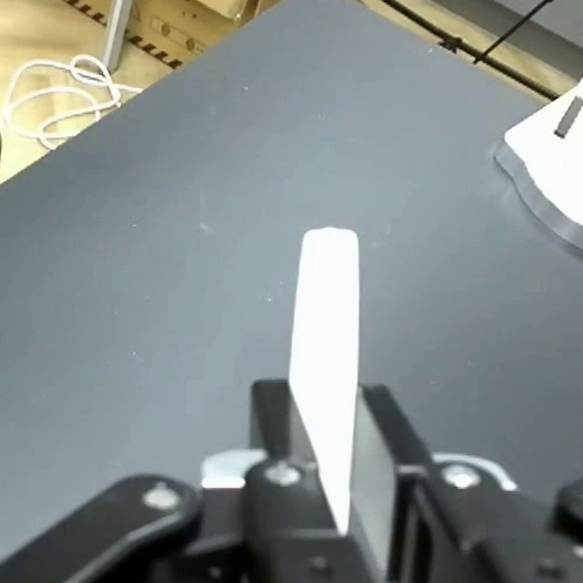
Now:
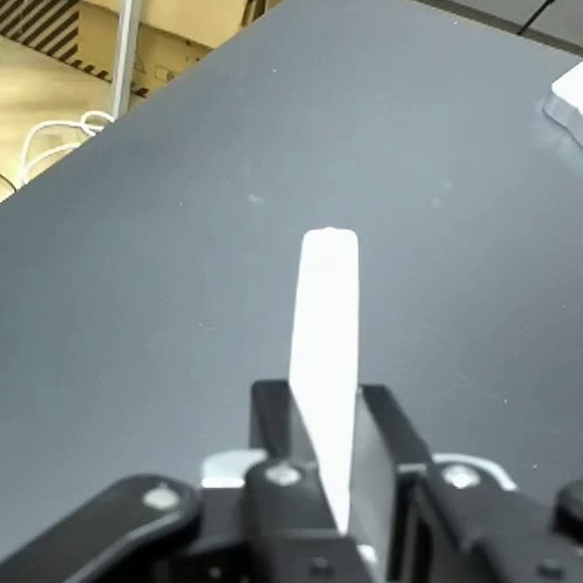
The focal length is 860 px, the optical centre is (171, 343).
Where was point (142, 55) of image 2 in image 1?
[139, 4]
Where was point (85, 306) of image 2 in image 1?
[31, 324]
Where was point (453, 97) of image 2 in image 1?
[412, 134]
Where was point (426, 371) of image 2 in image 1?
hidden
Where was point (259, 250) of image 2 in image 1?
[201, 281]
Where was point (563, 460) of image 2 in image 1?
hidden
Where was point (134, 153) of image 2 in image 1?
[98, 167]
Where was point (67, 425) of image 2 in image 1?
[0, 442]
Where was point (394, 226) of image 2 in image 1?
hidden
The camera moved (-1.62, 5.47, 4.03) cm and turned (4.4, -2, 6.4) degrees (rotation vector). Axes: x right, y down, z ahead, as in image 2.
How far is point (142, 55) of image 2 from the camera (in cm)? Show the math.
Same point in image 1: (139, 4)
Lens distortion: small
With the camera's turn undone = (139, 4) rotated by (-4.4, 2, -6.4) degrees = (137, 82)
Disparity in y = 82 - 55 = 27 px
Pixels from centre = 82 - 343 = -261 px
Depth = (focal length * move down - pixels from centre * move ahead) / disparity = (860 * 5.47 - (-261) * 4.03) / 27 = (4704.2 - (-1051.83)) / 27 = 5756.03 / 27 = 213.2 cm
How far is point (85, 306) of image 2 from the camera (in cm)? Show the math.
Same point in image 1: (31, 324)
Lens distortion: small
With the camera's turn undone = (31, 324) rotated by (-4.4, 2, -6.4) degrees = (64, 404)
Disparity in y = 404 - 306 = 98 px
Pixels from centre = 404 - 343 = 61 px
Depth = (focal length * move down - pixels from centre * move ahead) / disparity = (860 * 5.47 - 61 * 4.03) / 98 = (4704.2 - 245.83) / 98 = 4458.37 / 98 = 45.5 cm
